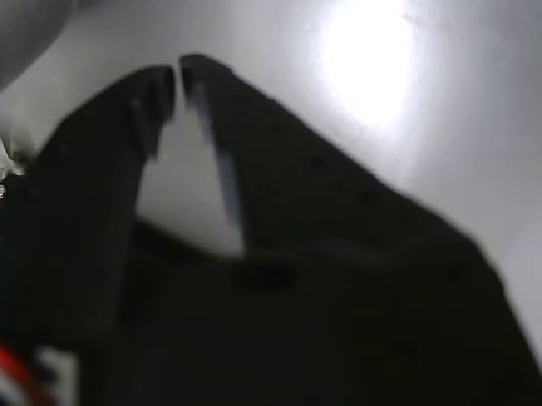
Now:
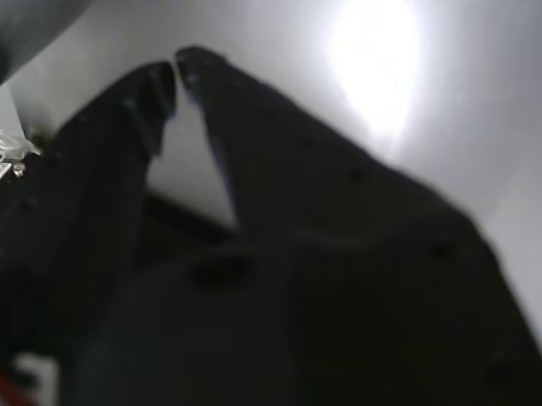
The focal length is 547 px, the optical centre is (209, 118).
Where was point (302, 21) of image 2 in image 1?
[298, 41]
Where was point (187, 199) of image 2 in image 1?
[175, 222]
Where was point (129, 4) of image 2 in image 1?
[108, 20]
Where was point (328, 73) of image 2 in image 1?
[326, 97]
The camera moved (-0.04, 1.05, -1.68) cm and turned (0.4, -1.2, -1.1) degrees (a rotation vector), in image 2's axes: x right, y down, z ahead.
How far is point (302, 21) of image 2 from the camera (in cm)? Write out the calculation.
In image 1: (298, 41)
Lens distortion: small
Without the rotation = (298, 41) rotated by (-0.4, 1.2, 1.1) degrees = (311, 46)
Disparity in y = 46 − 21 = 25 px
Pixels from centre = 46 − 118 = -72 px
Depth = (focal length × move down − pixels from centre × move ahead) / disparity = (547 × 1.05 − (-72) × (-1.68)) / 25 = (574.35 − 120.96) / 25 = 453.39 / 25 = 18.1 cm
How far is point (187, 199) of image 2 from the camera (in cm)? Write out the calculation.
In image 1: (175, 222)
Lens distortion: small
Without the rotation = (175, 222) rotated by (-0.4, 1.2, 1.1) degrees = (184, 225)
Disparity in y = 225 − 199 = 26 px
Pixels from centre = 225 − 118 = 107 px
Depth = (focal length × move down − pixels from centre × move ahead) / disparity = (547 × 1.05 − 107 × (-1.68)) / 26 = (574.35 − (-179.76)) / 26 = 754.11 / 26 = 29.0 cm
